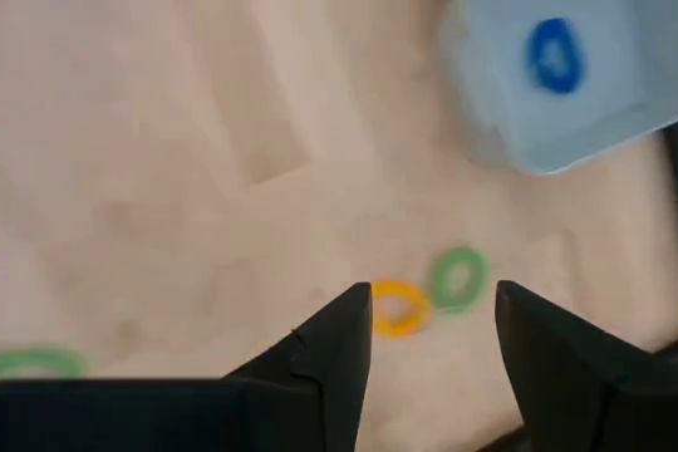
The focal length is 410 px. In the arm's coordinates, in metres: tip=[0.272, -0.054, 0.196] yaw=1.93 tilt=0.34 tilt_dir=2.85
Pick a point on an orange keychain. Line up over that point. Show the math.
Orange keychain: pixel (399, 308)
Where the gripper would land: (350, 229)
Offset right in the image: about 0.038 m
Offset up in the image: about -0.063 m
Image right, in the arm's axes = (cos(yaw), sin(yaw)) = (cos(1.93), sin(1.93)) = (-0.352, 0.936)
Image up, in the arm's axes = (-sin(yaw), cos(yaw)) = (-0.936, -0.352)
Move = offset right * image right + offset up * image up = 0.038 * (-0.352, 0.936) + (-0.063) * (-0.936, -0.352) = (0.046, 0.058) m
New position = tip + move = (0.272, -0.054) + (0.046, 0.058) = (0.318, 0.004) m
Distance to move = sqrt(0.046^2 + 0.058^2) = 0.074 m
Lined up to begin with (within 0.02 m)? 0.074 >= 0.02, so no
